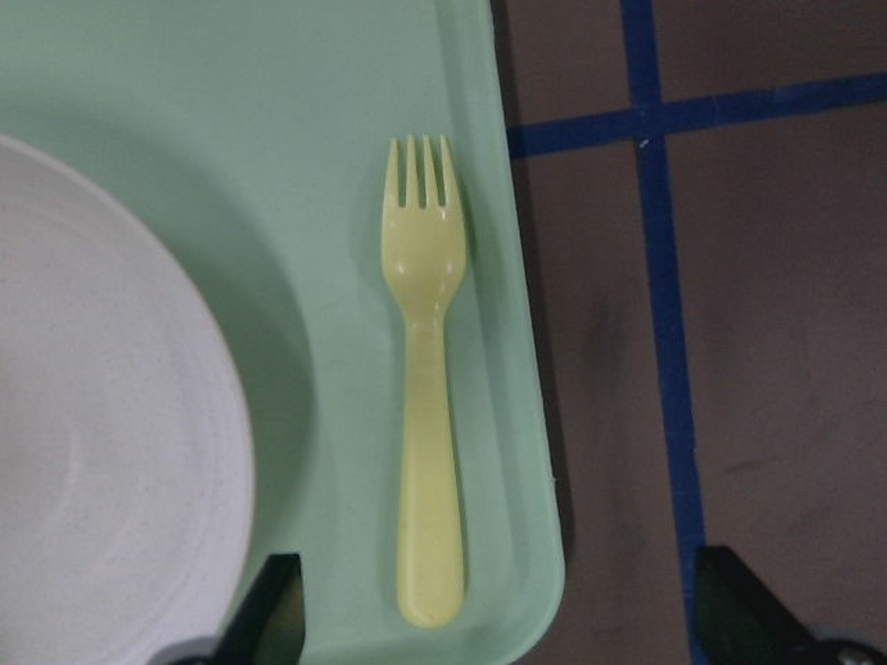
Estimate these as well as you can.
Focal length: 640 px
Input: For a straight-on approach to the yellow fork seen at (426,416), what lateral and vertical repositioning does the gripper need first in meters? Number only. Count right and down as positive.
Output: [-0.019, -0.026]
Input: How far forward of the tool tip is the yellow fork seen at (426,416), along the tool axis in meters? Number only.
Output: 0.052
